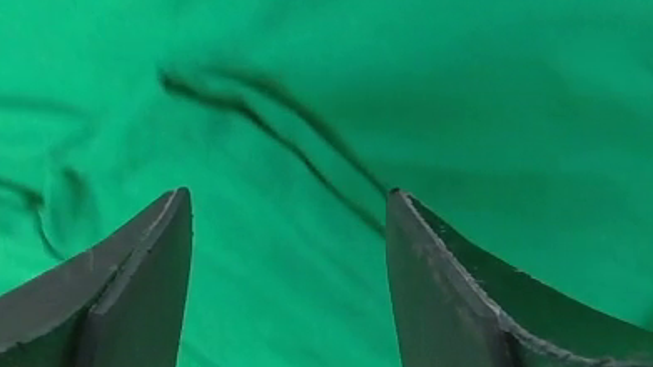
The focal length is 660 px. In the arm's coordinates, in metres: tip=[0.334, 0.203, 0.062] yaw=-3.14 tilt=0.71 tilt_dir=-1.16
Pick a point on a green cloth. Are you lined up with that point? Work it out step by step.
Green cloth: pixel (533, 19)
Where the gripper would land if lowered straight down: (337, 157)
Error right in the picture ≈ 0.050 m
Error up in the picture ≈ 0.041 m
Picture right, in the arm's axes = (cos(yaw), sin(yaw)) = (cos(-3.14), sin(-3.14)) = (-1.000, -0.002)
Picture up, in the arm's axes = (-sin(yaw), cos(yaw)) = (0.002, -1.000)
Move = error right × picture right + error up × picture up = 0.050 × (-1.000, -0.002) + 0.041 × (0.002, -1.000) = (-0.050, -0.041) m
New position = tip + move = (0.334, 0.203) + (-0.050, -0.041) = (0.284, 0.162) m
Length of the move = √((-0.050)² + (-0.041)²) = 0.065 m
Lined up (within 0.02 m)? 0.065 ≥ 0.02, so no
